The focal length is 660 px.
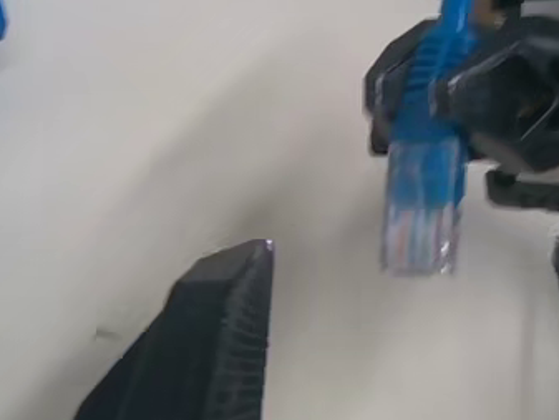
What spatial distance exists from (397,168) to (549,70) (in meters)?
0.044

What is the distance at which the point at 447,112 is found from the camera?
10.8cm

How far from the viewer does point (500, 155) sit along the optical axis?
13.1 centimetres

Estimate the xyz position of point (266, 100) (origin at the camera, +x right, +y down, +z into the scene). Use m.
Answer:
(-0.006, -0.053, 0.318)

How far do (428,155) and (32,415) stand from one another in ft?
0.392

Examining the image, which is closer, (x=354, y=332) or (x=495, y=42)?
(x=495, y=42)

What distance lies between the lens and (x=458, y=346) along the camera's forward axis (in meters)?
0.263

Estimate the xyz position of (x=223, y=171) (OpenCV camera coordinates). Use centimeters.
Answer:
(-2.2, -1.5, 26.7)

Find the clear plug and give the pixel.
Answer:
(420, 200)

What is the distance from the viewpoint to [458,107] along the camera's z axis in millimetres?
108

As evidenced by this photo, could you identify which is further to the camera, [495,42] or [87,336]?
[87,336]

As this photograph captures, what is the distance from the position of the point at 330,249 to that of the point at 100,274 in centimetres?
9.5

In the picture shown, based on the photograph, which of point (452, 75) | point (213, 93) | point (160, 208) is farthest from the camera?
point (213, 93)

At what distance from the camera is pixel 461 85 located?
0.355 feet

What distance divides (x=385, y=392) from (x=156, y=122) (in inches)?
5.39

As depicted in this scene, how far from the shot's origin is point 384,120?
11.8 centimetres

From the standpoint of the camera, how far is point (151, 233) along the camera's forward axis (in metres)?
0.227

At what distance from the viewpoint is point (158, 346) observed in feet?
0.239
